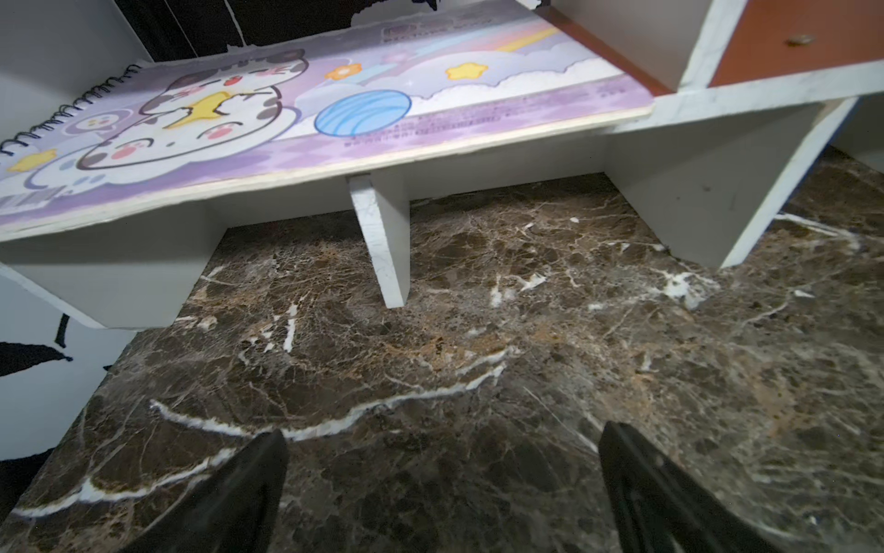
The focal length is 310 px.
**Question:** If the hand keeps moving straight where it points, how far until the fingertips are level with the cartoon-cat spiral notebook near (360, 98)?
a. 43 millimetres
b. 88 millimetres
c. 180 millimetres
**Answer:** b

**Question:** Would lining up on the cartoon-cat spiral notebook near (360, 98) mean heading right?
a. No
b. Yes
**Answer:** a

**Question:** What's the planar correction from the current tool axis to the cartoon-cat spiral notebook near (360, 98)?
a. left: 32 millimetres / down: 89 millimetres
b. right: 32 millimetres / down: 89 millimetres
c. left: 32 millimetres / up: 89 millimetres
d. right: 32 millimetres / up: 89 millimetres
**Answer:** c

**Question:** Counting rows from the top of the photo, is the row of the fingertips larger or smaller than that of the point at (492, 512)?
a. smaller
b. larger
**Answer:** a

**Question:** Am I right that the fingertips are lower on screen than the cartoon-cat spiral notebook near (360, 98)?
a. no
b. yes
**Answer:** b

